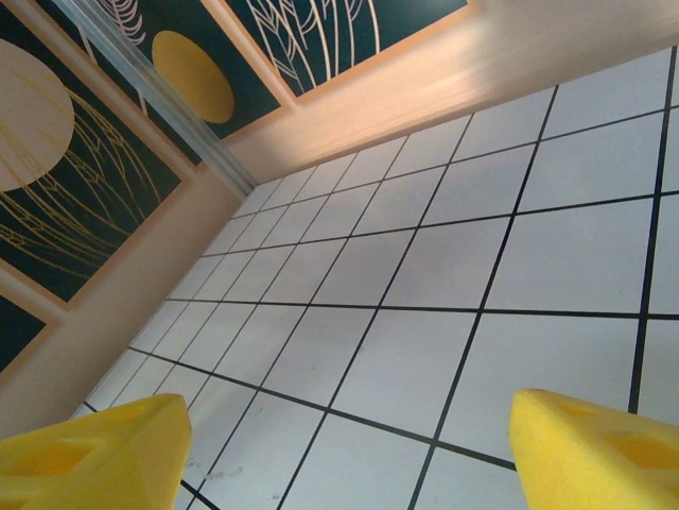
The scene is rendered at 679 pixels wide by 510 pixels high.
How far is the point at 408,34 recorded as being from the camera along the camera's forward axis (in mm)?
514

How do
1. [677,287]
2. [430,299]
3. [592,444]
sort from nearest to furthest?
1. [592,444]
2. [677,287]
3. [430,299]

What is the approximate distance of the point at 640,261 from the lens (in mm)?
257

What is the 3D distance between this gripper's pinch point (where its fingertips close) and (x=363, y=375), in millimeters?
248

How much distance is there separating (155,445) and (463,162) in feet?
1.45

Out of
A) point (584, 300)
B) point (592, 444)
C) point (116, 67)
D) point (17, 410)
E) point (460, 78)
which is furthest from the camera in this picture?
point (116, 67)

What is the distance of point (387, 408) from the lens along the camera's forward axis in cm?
29.8

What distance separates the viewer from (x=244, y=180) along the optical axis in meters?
0.91

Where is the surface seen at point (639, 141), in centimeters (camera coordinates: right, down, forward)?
(23.5, -9.2, 32.5)

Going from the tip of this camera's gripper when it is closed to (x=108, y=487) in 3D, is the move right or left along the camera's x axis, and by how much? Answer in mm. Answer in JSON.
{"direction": "left", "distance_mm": 38}

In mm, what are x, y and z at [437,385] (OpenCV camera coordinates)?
(67, 86, 286)

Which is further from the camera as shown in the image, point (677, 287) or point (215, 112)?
point (215, 112)

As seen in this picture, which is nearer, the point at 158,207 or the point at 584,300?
the point at 584,300

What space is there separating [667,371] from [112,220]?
31.43 inches

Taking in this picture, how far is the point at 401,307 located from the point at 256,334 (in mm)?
194

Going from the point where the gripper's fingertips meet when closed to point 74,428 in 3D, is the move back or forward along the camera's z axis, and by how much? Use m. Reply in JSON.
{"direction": "back", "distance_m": 0.019}

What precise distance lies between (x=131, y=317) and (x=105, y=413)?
0.75 meters

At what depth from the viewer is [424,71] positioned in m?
0.54

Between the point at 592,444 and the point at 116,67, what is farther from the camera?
the point at 116,67

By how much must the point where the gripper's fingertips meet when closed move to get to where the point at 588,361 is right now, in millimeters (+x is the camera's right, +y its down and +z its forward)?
(139, 23, 142)

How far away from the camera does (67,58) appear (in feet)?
2.36

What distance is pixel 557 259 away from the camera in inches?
11.68

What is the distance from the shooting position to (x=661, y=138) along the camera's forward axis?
31.5 centimetres

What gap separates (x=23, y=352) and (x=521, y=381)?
72.1 cm

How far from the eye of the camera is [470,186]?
422 mm

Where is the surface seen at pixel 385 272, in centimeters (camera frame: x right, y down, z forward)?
(4.5, 1.3, 41.1)

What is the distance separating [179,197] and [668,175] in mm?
778
